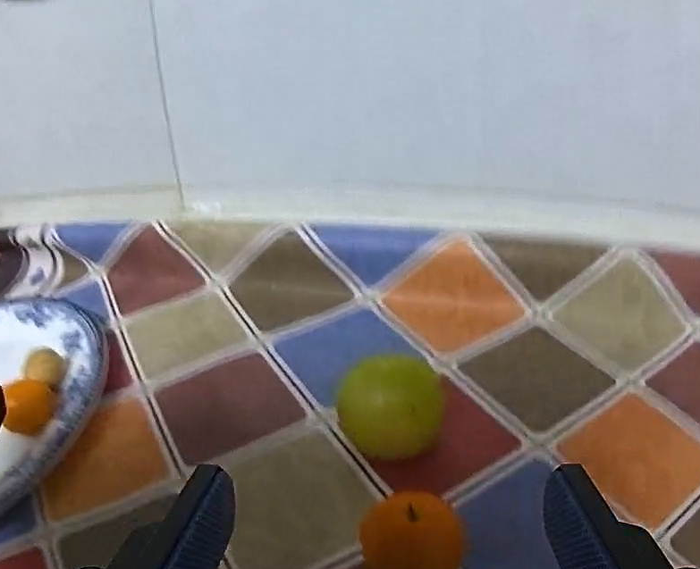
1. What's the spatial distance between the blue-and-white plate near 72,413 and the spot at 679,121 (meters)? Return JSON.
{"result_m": 0.403}
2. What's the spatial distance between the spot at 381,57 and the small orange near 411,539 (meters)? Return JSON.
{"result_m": 0.268}
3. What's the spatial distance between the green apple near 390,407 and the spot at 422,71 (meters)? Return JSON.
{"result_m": 0.205}
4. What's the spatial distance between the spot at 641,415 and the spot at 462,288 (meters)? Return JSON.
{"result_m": 0.136}
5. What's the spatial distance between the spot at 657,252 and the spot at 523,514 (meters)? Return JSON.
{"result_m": 0.201}
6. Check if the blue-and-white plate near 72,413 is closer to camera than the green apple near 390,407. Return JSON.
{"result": false}
